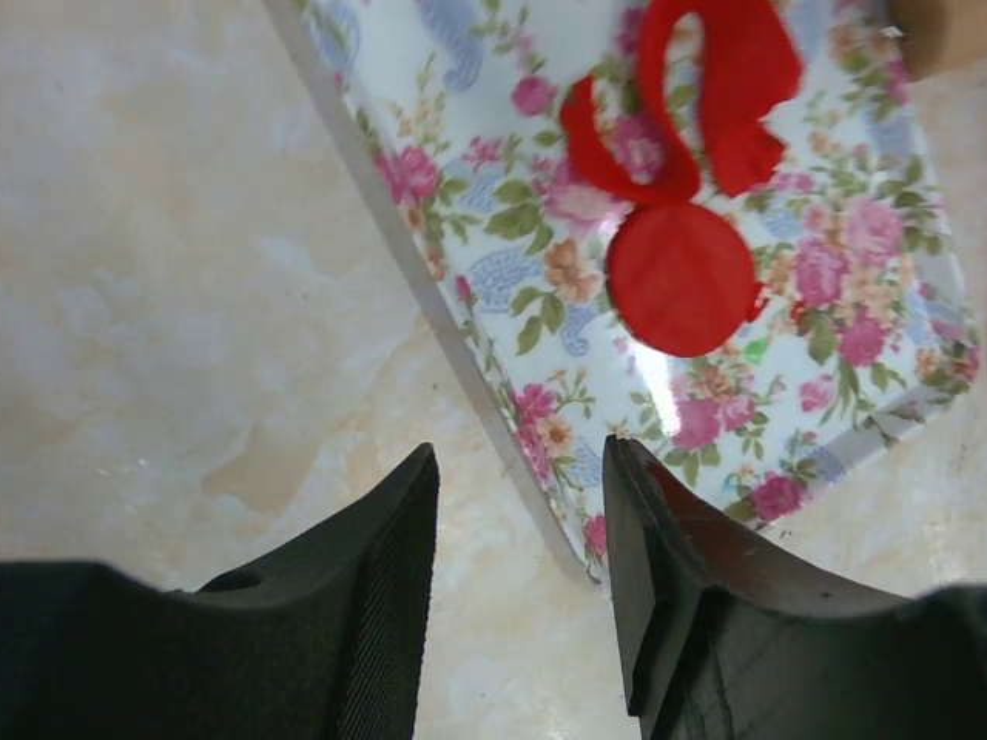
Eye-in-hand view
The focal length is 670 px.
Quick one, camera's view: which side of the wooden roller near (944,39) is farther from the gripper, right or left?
right
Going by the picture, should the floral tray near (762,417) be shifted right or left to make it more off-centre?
right
